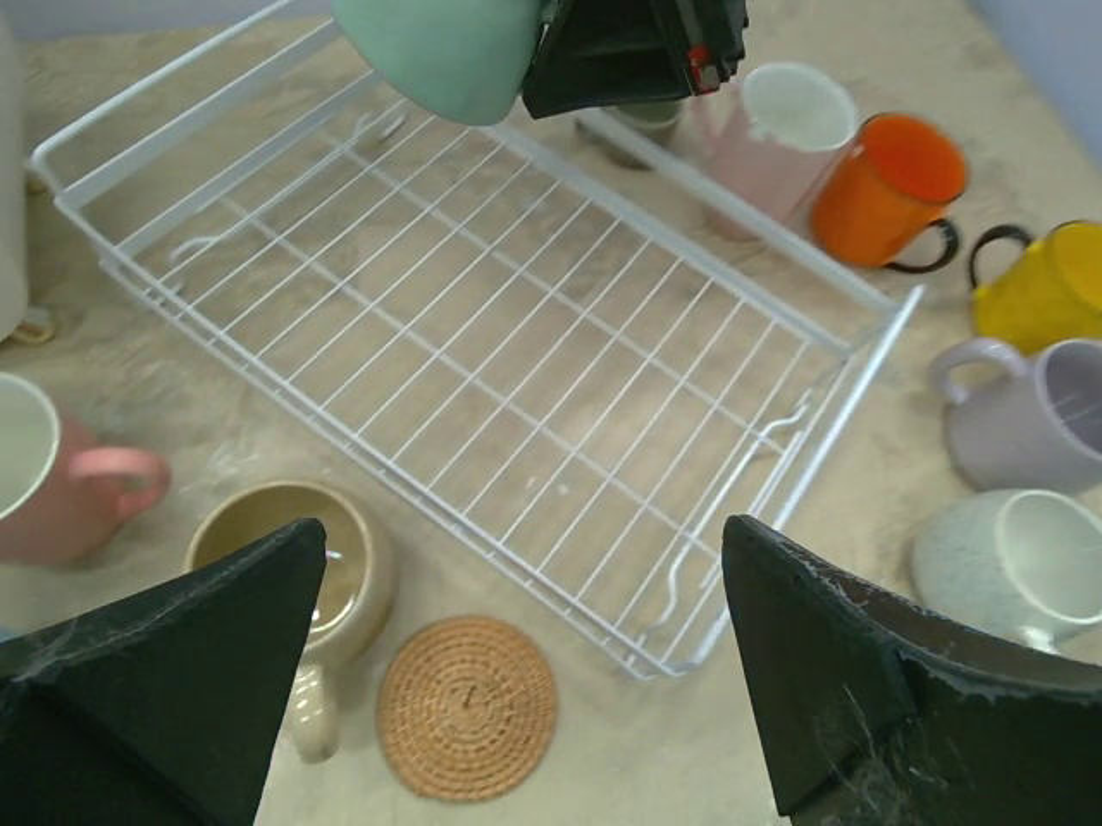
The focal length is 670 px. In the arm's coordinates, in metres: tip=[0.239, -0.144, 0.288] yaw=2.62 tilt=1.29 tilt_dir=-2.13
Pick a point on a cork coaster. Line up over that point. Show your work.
Cork coaster: pixel (469, 701)
Spot straight below the gripper: (475, 665)
Error right in the picture ≈ -0.002 m
Error up in the picture ≈ -0.020 m
Picture right, in the arm's axes = (cos(yaw), sin(yaw)) = (cos(2.62), sin(2.62)) = (-0.867, 0.498)
Picture up, in the arm's axes = (-sin(yaw), cos(yaw)) = (-0.498, -0.867)
Move = error right * picture right + error up * picture up = -0.002 * (-0.867, 0.498) + (-0.020) * (-0.498, -0.867) = (0.012, 0.016) m
Goal = tip + move = (0.239, -0.144) + (0.012, 0.016) = (0.251, -0.128) m
Distance to move = sqrt(0.012^2 + 0.016^2) = 0.02000 m
Lined up before moving (within 0.02 m)? 0.02000 >= 0.02, so no
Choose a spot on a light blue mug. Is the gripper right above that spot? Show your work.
Light blue mug: pixel (457, 55)
Spot straight below the gripper: (475, 665)
Error right in the picture ≈ -0.027 m
Error up in the picture ≈ 0.208 m
Picture right, in the arm's axes = (cos(yaw), sin(yaw)) = (cos(2.62), sin(2.62)) = (-0.867, 0.498)
Picture up, in the arm's axes = (-sin(yaw), cos(yaw)) = (-0.498, -0.867)
Move = error right * picture right + error up * picture up = -0.027 * (-0.867, 0.498) + 0.208 * (-0.498, -0.867) = (-0.080, -0.194) m
Goal = tip + move = (0.239, -0.144) + (-0.080, -0.194) = (0.159, -0.338) m
Distance to move = sqrt((-0.080)^2 + (-0.194)^2) = 0.210 m
Lined up (within 0.02 m)? 0.210 >= 0.02, so no
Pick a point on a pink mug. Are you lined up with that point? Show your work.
Pink mug: pixel (66, 503)
Spot straight below the gripper: (475, 665)
Error right in the picture ≈ -0.201 m
Error up in the picture ≈ 0.061 m
Picture right, in the arm's axes = (cos(yaw), sin(yaw)) = (cos(2.62), sin(2.62)) = (-0.867, 0.498)
Picture up, in the arm's axes = (-sin(yaw), cos(yaw)) = (-0.498, -0.867)
Move = error right * picture right + error up * picture up = -0.201 * (-0.867, 0.498) + 0.061 * (-0.498, -0.867) = (0.144, -0.153) m
Goal = tip + move = (0.239, -0.144) + (0.144, -0.153) = (0.383, -0.297) m
Distance to move = sqrt(0.144^2 + (-0.153)^2) = 0.210 m
Lined up (within 0.02 m)? 0.210 >= 0.02, so no
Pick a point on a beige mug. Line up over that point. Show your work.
Beige mug: pixel (362, 577)
Spot straight below the gripper: (475, 665)
Error right in the picture ≈ -0.059 m
Error up in the picture ≈ 0.030 m
Picture right, in the arm's axes = (cos(yaw), sin(yaw)) = (cos(2.62), sin(2.62)) = (-0.867, 0.498)
Picture up, in the arm's axes = (-sin(yaw), cos(yaw)) = (-0.498, -0.867)
Move = error right * picture right + error up * picture up = -0.059 * (-0.867, 0.498) + 0.030 * (-0.498, -0.867) = (0.036, -0.055) m
Goal = tip + move = (0.239, -0.144) + (0.036, -0.055) = (0.275, -0.199) m
Distance to move = sqrt(0.036^2 + (-0.055)^2) = 0.066 m
Lined up before moving (within 0.02 m)? 0.066 >= 0.02, so no
